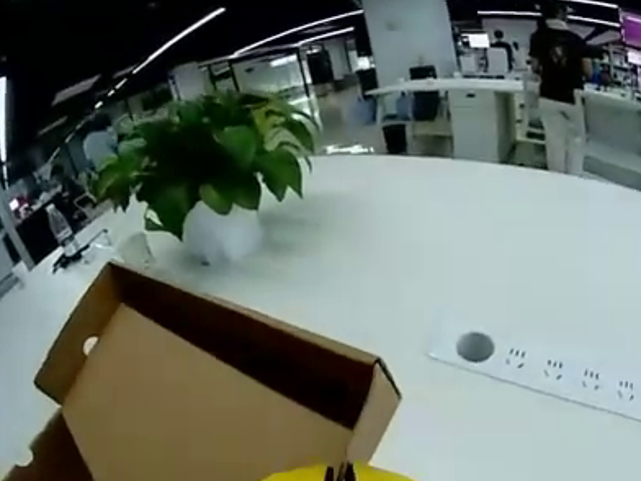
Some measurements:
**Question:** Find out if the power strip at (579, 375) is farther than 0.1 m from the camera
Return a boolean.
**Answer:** True

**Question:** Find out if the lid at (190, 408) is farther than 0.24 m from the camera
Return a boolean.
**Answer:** False

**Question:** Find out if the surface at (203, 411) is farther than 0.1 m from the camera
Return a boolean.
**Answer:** True

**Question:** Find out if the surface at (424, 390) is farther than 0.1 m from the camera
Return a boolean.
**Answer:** True

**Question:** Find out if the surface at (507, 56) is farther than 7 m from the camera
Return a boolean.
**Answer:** False

